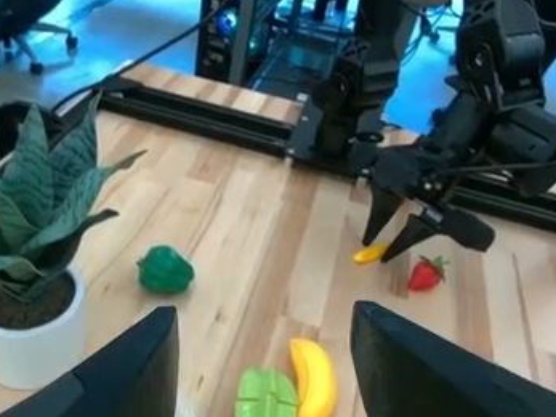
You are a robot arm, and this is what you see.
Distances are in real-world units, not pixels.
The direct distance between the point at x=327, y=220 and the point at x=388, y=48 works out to 8.9 in.
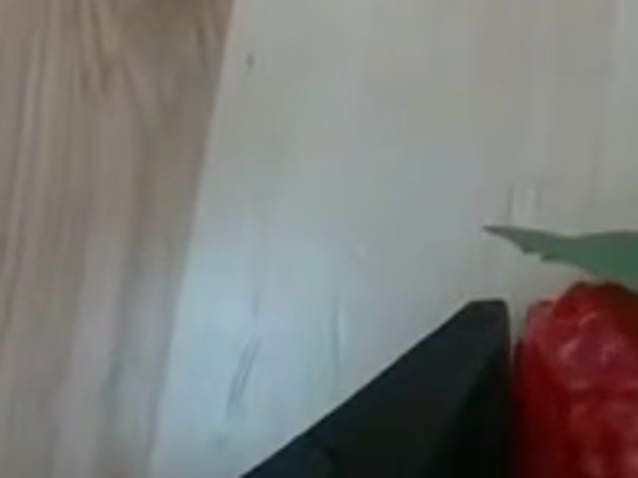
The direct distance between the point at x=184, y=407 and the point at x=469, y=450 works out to 1.9 in.
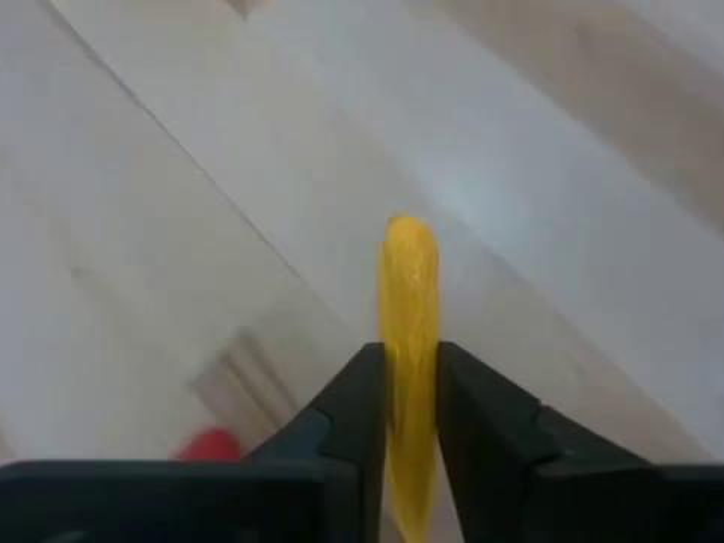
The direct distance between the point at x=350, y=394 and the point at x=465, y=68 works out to 4.3 in.
